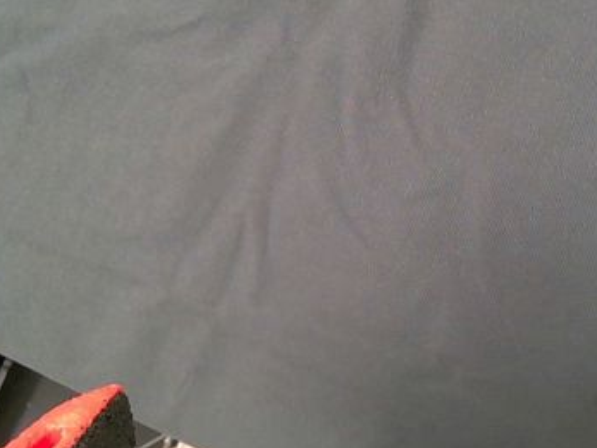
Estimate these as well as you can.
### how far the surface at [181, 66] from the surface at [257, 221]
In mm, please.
56 millimetres

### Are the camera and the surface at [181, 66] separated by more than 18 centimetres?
Yep

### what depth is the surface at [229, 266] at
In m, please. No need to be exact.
0.23 metres

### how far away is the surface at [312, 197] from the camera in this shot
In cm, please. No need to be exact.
23 centimetres

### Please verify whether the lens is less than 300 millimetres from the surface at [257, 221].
Yep

